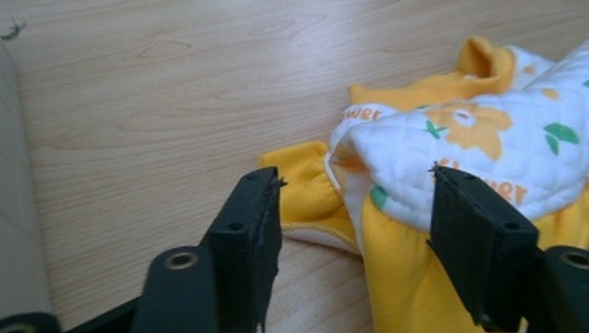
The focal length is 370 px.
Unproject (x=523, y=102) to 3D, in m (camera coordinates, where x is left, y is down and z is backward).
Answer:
(-0.079, -0.022, -0.121)

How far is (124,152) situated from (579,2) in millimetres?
391

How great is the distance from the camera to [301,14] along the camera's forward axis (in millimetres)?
264

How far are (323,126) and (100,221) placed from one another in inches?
4.56

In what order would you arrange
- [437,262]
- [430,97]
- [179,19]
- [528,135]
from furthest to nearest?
[179,19], [430,97], [528,135], [437,262]

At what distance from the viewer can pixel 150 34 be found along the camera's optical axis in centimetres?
23.6

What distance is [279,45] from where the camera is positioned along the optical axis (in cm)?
24.1

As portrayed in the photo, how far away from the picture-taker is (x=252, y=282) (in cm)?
7.4

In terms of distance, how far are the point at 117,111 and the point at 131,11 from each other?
9.0 cm

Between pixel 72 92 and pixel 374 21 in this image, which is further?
pixel 374 21

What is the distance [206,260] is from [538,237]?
0.061 m

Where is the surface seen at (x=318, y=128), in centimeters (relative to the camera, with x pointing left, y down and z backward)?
(-1.3, -2.1, -20.1)

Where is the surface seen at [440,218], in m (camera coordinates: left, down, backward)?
(-0.036, 0.013, -0.088)

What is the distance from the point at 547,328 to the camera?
0.059m

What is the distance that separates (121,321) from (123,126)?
144 millimetres

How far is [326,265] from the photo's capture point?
15.6 cm

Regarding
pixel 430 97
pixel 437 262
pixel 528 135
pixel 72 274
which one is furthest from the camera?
pixel 430 97

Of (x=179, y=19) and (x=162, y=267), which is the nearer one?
(x=162, y=267)

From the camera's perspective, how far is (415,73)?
9.29 inches

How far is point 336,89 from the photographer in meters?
0.221

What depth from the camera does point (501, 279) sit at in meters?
0.067

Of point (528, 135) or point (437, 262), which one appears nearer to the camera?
point (437, 262)

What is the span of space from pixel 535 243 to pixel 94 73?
22.4 cm
